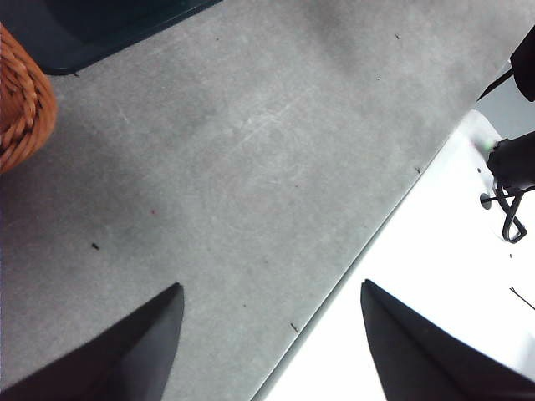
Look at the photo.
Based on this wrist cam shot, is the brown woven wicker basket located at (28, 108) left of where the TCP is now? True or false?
True
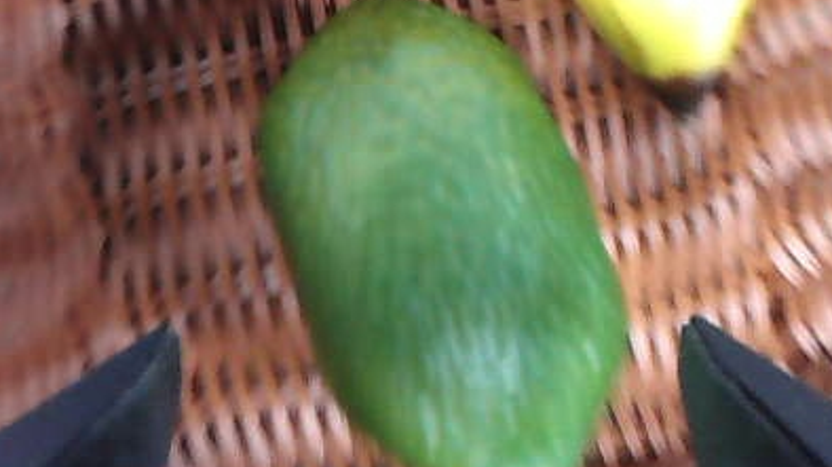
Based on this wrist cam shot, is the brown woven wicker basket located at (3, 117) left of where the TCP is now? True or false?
True
